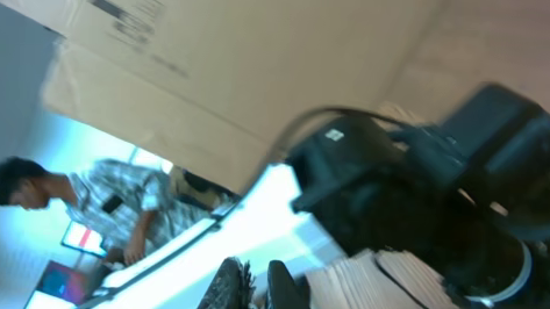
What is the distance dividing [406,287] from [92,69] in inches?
26.97

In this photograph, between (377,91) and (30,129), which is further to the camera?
(30,129)

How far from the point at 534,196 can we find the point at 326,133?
13.4 centimetres

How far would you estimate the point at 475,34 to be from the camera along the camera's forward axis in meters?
0.73

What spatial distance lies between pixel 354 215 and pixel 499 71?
1.876ft

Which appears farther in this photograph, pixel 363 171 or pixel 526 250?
pixel 526 250

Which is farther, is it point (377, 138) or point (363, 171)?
point (377, 138)

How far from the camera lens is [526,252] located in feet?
0.89

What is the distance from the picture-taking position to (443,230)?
23.8 centimetres

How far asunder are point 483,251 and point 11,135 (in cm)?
355.4

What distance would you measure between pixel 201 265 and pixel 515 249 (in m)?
0.21

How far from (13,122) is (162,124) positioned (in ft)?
9.40

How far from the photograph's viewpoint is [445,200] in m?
0.23

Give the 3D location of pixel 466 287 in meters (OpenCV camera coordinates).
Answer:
(0.129, 0.090, 0.261)

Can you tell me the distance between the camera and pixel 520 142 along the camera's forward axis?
22.3 cm

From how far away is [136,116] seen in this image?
76.1cm

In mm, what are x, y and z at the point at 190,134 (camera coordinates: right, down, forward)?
(-183, -44, 806)

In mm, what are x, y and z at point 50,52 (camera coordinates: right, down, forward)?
(-1744, -790, 2826)

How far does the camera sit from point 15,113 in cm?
291.9

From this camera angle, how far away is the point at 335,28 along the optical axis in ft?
2.65

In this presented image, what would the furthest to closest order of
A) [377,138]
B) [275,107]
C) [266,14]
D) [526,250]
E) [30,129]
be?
[30,129] > [275,107] > [266,14] > [526,250] > [377,138]

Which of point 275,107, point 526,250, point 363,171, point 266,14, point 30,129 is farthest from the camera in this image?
point 30,129

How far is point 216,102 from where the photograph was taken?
797 millimetres
